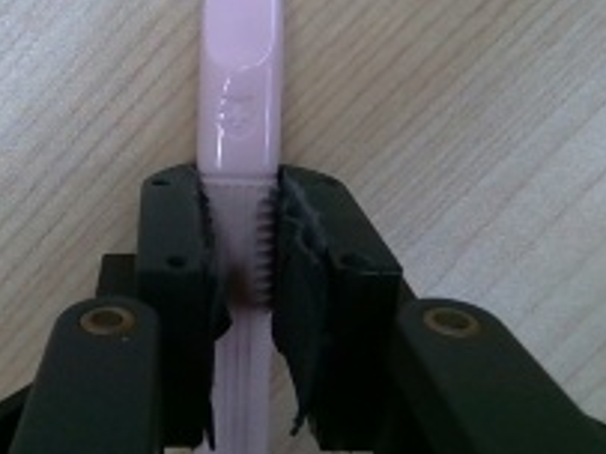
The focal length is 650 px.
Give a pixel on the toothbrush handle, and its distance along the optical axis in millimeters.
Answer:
[243,153], 87 millimeters

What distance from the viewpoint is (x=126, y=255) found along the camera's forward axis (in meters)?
0.098

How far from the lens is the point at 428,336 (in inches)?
2.92

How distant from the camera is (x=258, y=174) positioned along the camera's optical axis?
88 mm

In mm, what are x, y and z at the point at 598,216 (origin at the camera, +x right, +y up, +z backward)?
(48, 2, -120)

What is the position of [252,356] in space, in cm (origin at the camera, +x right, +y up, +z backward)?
(-0.8, -1.9, -9.5)

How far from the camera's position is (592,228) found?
4.73 inches

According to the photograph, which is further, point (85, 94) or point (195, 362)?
point (85, 94)

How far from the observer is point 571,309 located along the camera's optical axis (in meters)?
0.123

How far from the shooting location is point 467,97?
0.110 metres

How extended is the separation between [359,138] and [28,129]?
2.11 inches

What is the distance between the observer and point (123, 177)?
102mm

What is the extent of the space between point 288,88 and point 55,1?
0.126 ft

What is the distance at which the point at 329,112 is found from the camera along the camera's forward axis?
0.349 feet

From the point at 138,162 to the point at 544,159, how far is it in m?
0.066

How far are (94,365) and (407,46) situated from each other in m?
0.071

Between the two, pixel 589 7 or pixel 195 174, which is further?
pixel 589 7
